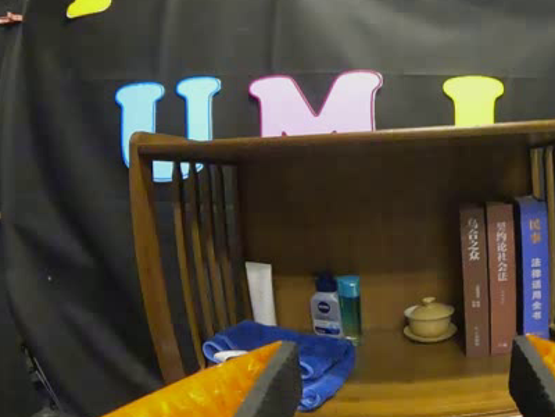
- How far is the wooden countertop at pixel (x=421, y=378) from the small white-and-blue bottle at pixel (x=326, y=307)?
Options: 0.241 m | 0.122 m
- 0.241 m
- How far is the spot at pixel (x=389, y=117) from the spot at pixel (x=207, y=232)?
Options: 0.920 m | 0.641 m | 1.322 m | 1.898 m
- 0.641 m
- How far is the spot at pixel (x=527, y=52) from the spot at pixel (x=387, y=79)?
Options: 0.410 m | 3.361 m | 0.826 m | 1.667 m
- 0.410 m
- How far is the spot at pixel (x=128, y=293) from the spot at pixel (x=42, y=267)?
Options: 1.264 m | 0.316 m | 0.632 m | 2.527 m
- 0.316 m
- The wooden countertop at pixel (x=421, y=378): more than 0.4 m from the lens or not?
Options: Yes | No
- Yes
- Tell me how far into the scene the small white-and-blue bottle at pixel (x=326, y=307) sits, measured from the camera.
Options: 0.781 m | 1.306 m
- 0.781 m
- Compute the depth of the spot at pixel (x=387, y=79) in camera coordinates.
Options: 1.107 m | 0.593 m
- 1.107 m
